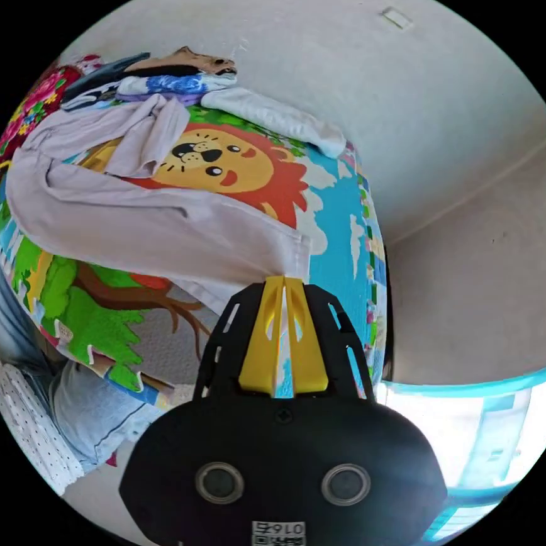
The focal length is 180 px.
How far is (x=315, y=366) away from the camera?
0.06 m

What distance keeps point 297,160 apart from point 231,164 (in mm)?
222

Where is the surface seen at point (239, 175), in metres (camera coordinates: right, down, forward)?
(-0.077, -0.221, 0.366)

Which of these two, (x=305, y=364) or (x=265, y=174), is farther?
(x=265, y=174)

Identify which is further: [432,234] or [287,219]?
[432,234]

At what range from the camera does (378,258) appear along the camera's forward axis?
0.47 meters

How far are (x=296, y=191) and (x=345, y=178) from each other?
26.1 centimetres

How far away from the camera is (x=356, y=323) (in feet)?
1.05

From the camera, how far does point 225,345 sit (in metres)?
0.07

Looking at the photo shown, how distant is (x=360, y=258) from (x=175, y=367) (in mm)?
429

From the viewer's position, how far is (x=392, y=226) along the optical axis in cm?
133.7

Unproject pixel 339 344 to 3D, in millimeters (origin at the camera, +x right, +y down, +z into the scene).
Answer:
(29, 31, 70)

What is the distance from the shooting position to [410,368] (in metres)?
1.04

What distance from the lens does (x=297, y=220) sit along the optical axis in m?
0.37

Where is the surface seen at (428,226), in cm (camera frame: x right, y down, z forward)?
(133.4, -42.9, 114.1)

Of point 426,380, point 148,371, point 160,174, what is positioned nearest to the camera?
point 148,371

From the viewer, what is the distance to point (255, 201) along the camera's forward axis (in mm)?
347

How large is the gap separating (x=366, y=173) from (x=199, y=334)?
1.27 meters

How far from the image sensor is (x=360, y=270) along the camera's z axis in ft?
1.25

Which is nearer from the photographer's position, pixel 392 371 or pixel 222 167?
pixel 222 167

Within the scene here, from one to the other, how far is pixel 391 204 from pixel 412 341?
3.676ft

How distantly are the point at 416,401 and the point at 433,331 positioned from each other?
2.055ft

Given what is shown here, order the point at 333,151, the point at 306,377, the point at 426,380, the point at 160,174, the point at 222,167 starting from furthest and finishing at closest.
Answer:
the point at 426,380 > the point at 333,151 > the point at 222,167 > the point at 160,174 > the point at 306,377
